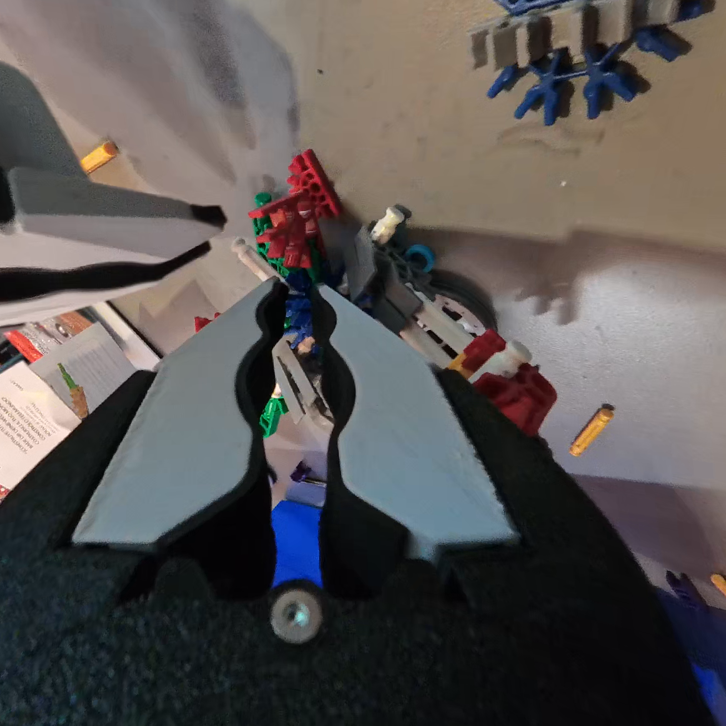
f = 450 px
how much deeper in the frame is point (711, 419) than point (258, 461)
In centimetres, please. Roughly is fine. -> 7cm
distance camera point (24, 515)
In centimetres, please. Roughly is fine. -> 6cm
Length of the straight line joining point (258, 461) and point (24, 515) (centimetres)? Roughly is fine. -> 4cm
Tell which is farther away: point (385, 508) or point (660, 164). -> point (660, 164)
